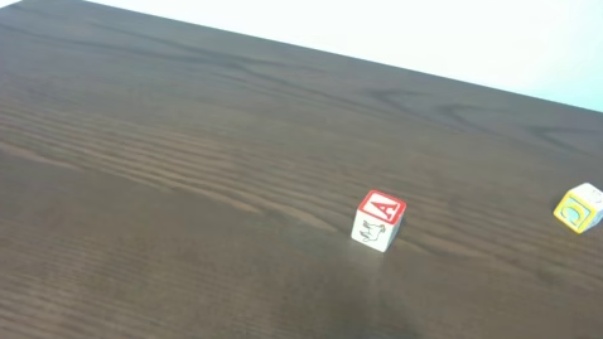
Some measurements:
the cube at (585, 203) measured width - 4 cm.
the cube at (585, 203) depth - 36 cm.
